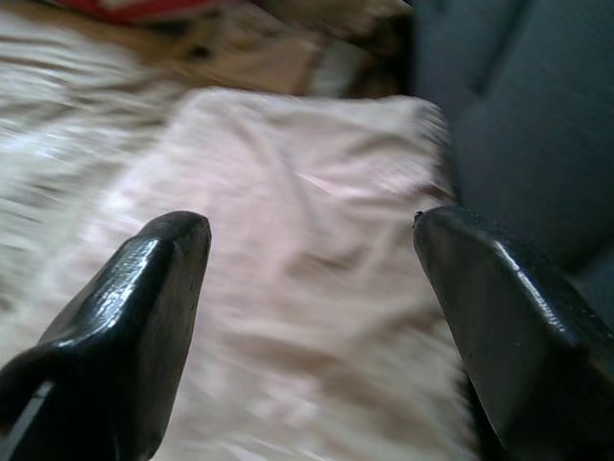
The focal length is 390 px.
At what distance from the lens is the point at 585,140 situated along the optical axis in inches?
10.41

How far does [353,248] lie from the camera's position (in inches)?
13.55

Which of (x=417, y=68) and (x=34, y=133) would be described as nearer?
(x=34, y=133)

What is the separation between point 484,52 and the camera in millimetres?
437

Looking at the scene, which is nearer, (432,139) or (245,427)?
(245,427)

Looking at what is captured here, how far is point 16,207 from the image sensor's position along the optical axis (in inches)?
19.48

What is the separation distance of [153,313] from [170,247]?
1.5 centimetres

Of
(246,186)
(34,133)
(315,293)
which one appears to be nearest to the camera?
(315,293)

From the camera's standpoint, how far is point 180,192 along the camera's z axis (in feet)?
1.280

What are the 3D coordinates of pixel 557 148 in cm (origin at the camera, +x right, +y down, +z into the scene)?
(19.4, -5.9, 28.9)

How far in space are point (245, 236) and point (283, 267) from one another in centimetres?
4.9

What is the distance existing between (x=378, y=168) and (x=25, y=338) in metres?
0.351

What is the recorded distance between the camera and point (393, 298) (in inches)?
12.24

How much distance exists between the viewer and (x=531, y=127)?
32.5cm

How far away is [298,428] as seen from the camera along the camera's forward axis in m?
0.242

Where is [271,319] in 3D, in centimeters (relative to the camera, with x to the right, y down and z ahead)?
(-2.5, 7.1, 29.1)

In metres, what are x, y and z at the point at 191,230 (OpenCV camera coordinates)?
(-0.026, 0.001, 0.090)

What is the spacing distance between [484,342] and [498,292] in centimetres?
1.2

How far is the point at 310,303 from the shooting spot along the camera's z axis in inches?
11.87

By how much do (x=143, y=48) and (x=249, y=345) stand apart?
2.573 feet

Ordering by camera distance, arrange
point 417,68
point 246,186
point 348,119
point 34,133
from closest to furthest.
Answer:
point 246,186
point 348,119
point 34,133
point 417,68

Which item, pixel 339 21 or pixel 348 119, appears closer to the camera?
pixel 348 119

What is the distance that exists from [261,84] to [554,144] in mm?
602
